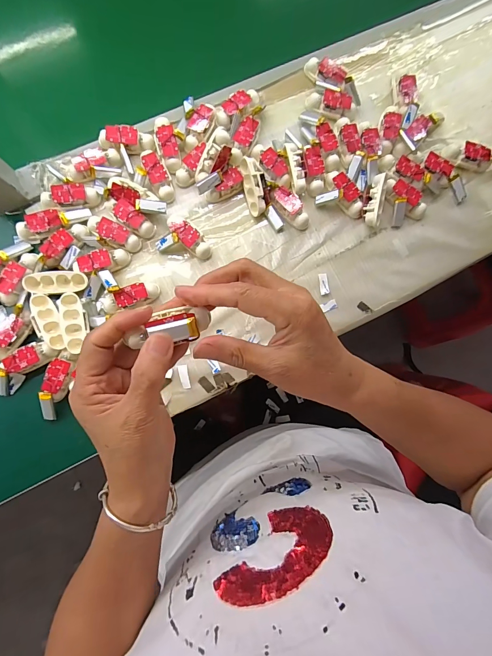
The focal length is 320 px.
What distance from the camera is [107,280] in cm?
35.1

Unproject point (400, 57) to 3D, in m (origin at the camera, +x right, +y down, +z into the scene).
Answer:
(0.207, -0.362, 0.429)

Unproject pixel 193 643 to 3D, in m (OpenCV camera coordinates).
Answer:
(-0.033, 0.201, 0.204)

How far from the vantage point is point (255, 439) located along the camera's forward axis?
1.487ft

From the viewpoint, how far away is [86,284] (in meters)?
0.36

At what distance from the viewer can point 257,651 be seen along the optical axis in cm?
18.7

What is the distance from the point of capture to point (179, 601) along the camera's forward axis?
24.0cm

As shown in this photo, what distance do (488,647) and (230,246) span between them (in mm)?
371

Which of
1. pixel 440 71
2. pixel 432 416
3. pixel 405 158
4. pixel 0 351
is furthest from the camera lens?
pixel 440 71

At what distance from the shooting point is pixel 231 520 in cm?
29.0

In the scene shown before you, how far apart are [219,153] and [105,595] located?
1.418ft

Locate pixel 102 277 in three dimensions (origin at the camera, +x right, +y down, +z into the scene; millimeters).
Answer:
(-158, -56, 354)

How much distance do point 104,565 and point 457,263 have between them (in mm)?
488

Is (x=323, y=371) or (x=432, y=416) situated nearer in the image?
(x=323, y=371)

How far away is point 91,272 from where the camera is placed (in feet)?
1.17

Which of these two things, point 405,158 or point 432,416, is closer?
point 432,416

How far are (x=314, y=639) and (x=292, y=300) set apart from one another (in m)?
0.20

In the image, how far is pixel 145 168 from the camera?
37.1cm

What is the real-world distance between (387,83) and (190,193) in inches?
11.92

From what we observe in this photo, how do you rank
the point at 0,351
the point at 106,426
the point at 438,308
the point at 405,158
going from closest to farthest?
1. the point at 106,426
2. the point at 0,351
3. the point at 405,158
4. the point at 438,308

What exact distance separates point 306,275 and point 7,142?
0.71 metres

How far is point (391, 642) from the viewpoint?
0.548ft
